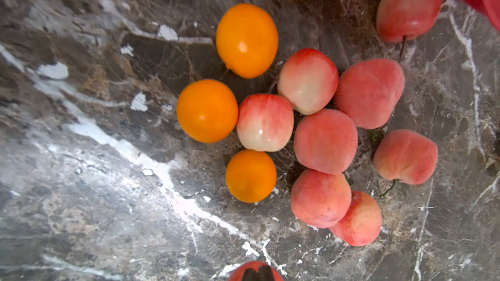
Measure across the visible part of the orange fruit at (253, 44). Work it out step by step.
True span ≈ 3.1 cm
Opposite edges: (219, 22), (274, 58)
Span in pixels = sqrt((274 - 219)^2 + (58 - 22)^2) = 66 px
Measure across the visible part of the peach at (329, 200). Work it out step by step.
True span ≈ 3.9 cm
Opposite edges: (291, 195), (350, 203)
Span in pixels = sqrt((350 - 291)^2 + (203 - 195)^2) = 60 px
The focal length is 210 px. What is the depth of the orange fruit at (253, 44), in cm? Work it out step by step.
Depth = focal length * true span / span in pixels = 210 * 3.1 / 66 = 9.9 cm
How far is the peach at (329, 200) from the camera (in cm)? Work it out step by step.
Depth = focal length * true span / span in pixels = 210 * 3.9 / 60 = 13.7 cm
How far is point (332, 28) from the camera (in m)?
0.144
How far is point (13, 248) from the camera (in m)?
0.122
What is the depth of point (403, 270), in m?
0.263
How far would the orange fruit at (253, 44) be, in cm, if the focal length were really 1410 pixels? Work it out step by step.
Depth = focal length * true span / span in pixels = 1410 * 3.1 / 66 = 66.2 cm
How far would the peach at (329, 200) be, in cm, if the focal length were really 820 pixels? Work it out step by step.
Depth = focal length * true span / span in pixels = 820 * 3.9 / 60 = 53.3 cm
